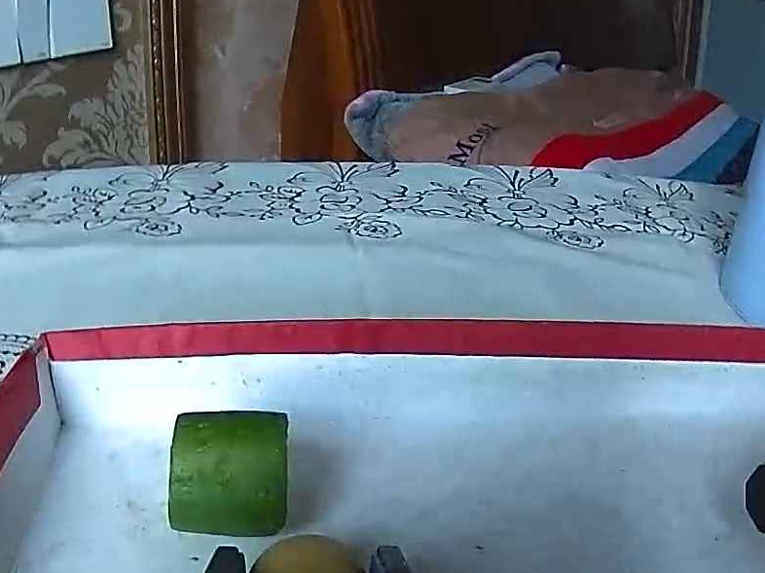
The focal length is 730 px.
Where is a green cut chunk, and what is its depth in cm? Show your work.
Position in the image: (229, 456)
Edges: (169, 473), (287, 473)
Size in pixels = 287 − 169 = 118 px
Physical size ≈ 2.9 cm
Distance = focal length × physical size / size in pixels = 730 × 2.9 / 118 = 17.9 cm
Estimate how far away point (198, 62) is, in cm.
98.0
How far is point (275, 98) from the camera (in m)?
1.114
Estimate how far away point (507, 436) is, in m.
0.232
